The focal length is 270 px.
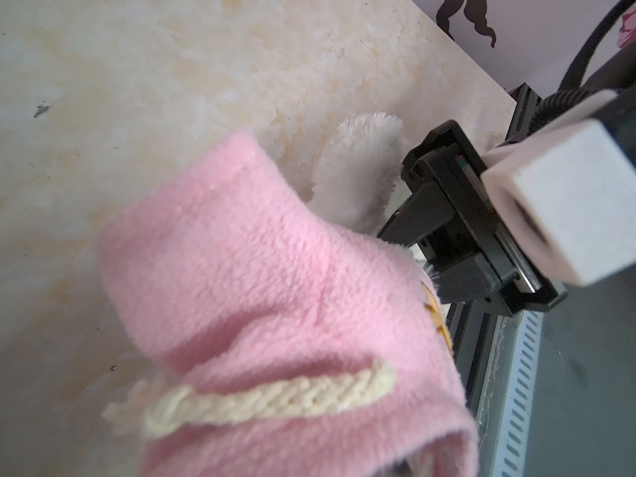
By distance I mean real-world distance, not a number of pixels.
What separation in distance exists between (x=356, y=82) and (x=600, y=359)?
49.6 cm

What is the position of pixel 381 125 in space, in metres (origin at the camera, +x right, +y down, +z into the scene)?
(0.032, -0.054, 0.130)

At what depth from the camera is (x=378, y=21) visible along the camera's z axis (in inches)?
16.94

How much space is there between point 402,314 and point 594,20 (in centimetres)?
69.2

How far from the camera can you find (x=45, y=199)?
0.23 meters

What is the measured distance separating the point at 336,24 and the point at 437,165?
38.4 cm

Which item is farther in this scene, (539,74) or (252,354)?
(539,74)

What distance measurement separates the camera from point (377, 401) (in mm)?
51

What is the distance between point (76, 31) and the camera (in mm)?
273

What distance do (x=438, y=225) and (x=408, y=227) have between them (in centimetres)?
1.4

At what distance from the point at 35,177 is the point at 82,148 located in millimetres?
36

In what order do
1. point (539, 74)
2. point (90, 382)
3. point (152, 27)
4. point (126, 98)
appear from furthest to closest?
point (539, 74) → point (152, 27) → point (126, 98) → point (90, 382)

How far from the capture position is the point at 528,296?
0.410 feet

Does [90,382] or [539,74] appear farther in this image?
[539,74]

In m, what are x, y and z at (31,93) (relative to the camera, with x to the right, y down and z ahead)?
(-0.236, -0.113, 0.245)

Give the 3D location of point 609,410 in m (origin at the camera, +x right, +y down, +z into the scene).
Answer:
(0.375, 0.207, 0.312)

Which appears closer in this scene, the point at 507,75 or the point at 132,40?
the point at 132,40

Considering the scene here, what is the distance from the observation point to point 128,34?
0.29 metres

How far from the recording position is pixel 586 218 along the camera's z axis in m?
0.05

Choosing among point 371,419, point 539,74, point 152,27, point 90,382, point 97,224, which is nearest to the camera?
point 371,419

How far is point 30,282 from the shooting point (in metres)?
0.21

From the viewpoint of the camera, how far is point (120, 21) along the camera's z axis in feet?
0.95

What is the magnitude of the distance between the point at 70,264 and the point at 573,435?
519 mm
